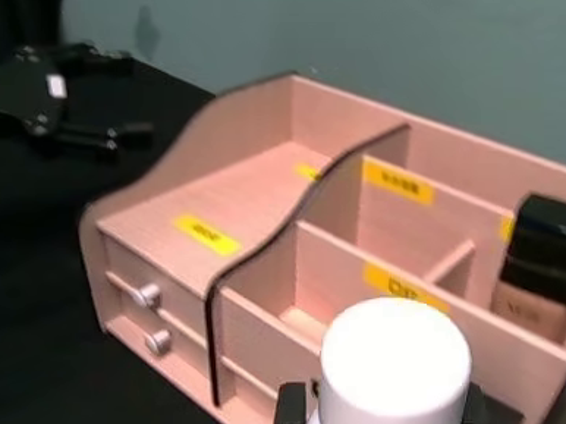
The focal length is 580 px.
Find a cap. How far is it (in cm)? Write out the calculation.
Pixel: (393, 354)
Opposite edges: (321, 382), (464, 390)
Apparent size = sqrt((464 - 321)**2 + (390 - 382)**2) = 143 px
Physical size ~ 3.1 cm
Distance = focal length * physical size / apparent size = 580 * 3.1 / 143 = 12.6 cm
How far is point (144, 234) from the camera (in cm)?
33.9
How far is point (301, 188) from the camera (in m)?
0.400
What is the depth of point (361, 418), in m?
0.120
